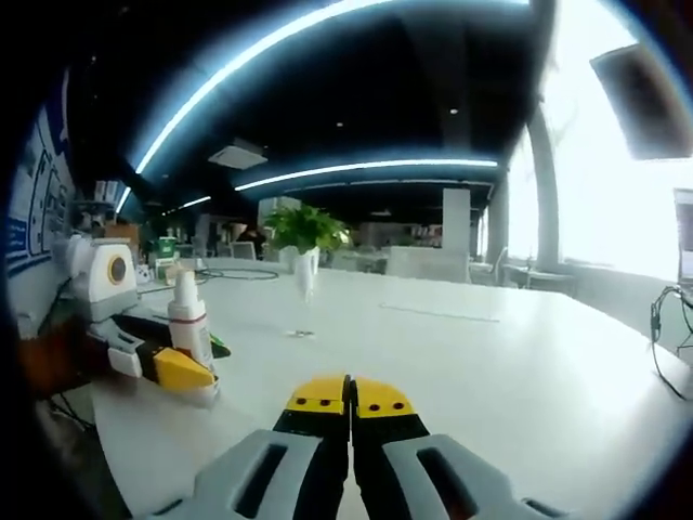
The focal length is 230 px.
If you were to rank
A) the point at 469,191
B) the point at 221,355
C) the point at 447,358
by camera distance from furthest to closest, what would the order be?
the point at 469,191 > the point at 447,358 > the point at 221,355

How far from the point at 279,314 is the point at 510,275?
216.8cm

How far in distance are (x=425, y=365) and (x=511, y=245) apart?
3832 millimetres

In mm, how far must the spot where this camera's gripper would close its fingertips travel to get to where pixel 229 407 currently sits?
134

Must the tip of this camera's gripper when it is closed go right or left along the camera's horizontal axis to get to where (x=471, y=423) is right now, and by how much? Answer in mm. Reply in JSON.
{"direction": "right", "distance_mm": 84}

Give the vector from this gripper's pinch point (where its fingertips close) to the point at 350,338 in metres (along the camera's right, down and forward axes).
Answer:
(-0.020, 0.052, 0.206)

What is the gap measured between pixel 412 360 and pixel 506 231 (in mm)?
4219

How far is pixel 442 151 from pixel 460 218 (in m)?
2.08

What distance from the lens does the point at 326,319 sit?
42.1 cm

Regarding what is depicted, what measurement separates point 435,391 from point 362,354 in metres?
0.11

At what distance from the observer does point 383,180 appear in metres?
4.75

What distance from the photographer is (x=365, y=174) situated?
450.0cm

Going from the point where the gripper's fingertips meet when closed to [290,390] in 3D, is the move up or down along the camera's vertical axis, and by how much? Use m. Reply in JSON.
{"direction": "down", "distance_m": 0.061}

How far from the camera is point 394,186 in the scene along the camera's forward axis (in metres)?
5.00

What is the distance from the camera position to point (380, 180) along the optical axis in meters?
4.75

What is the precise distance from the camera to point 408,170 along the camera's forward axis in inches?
167.08

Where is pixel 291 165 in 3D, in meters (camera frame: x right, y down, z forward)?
(-1.192, -1.899, 3.880)

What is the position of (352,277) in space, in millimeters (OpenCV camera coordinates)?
(-15, 49, 1049)

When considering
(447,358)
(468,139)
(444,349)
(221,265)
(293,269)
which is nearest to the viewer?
(447,358)

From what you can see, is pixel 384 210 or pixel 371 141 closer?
pixel 371 141

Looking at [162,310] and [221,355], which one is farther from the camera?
[162,310]

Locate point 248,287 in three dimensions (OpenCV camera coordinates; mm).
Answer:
(-332, 63, 658)

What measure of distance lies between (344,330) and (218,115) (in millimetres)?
3355

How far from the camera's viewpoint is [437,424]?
0.15 metres

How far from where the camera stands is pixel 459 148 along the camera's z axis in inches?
120.37

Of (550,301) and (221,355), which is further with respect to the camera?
(550,301)

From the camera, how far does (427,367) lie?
0.25 metres
